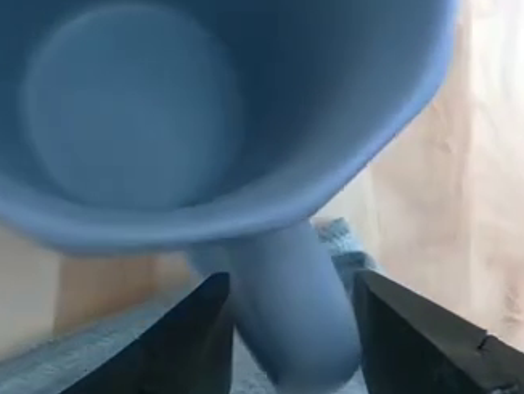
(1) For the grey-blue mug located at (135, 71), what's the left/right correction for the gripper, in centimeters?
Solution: left by 4.4 cm
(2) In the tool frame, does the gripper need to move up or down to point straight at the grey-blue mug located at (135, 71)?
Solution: up
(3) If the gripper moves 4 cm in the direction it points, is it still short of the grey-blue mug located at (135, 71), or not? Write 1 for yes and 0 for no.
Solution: 1
